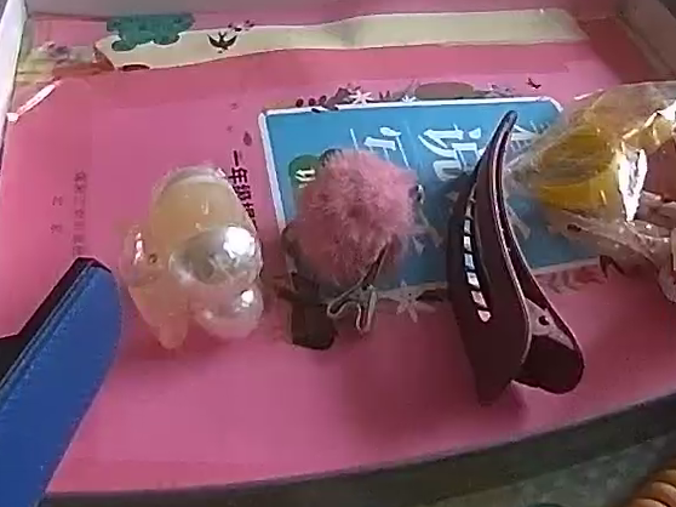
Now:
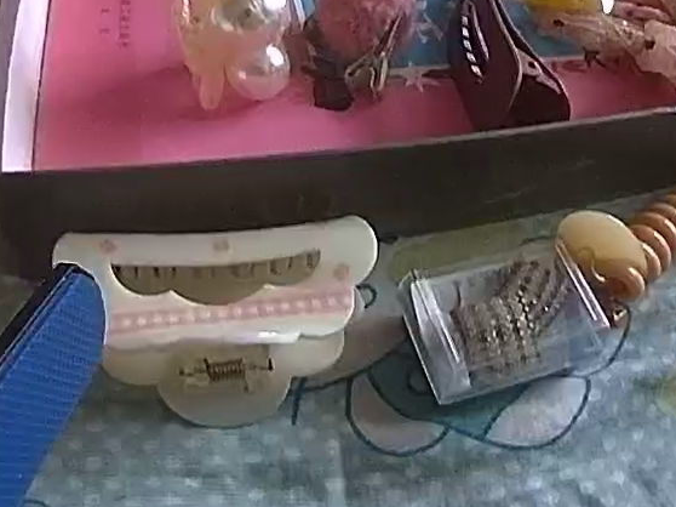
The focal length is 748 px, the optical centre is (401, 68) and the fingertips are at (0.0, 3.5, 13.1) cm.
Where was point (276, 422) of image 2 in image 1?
out of view
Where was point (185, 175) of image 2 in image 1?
[143, 499]
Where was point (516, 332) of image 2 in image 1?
out of view
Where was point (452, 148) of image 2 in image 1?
[443, 460]
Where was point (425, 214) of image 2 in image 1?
[412, 496]
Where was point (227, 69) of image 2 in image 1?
[190, 311]
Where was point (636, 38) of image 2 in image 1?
[660, 247]
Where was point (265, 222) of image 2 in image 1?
out of view
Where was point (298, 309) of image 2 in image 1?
out of view
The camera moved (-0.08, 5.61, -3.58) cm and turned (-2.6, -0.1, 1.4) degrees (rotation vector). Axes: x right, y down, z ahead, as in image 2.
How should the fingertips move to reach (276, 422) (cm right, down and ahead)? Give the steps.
Match in image 1: out of view, so can't triangulate
Depth by eye ~ 15.7 cm
Right of the camera ~ -2.9 cm
Down from the camera ~ 8.2 cm
From the fingertips = (right, down, depth) - fingertips = (-2.9, 8.2, 15.7) - (0.0, 3.5, 13.1) = (-2.9, 4.7, 2.6) cm
Would closing now pinch that exact spot? no
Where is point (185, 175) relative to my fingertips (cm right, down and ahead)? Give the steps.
Match in image 1: (143, 499)
Lens distortion: too large to triangulate
Depth by eye ~ 16.1 cm
Right of the camera ~ -4.8 cm
Down from the camera ~ 2.4 cm
From the fingertips = (right, down, depth) - fingertips = (-4.8, 2.4, 16.1) - (0.0, 3.5, 13.1) = (-4.8, -1.1, 3.0) cm
Would closing now pinch that exact spot? no
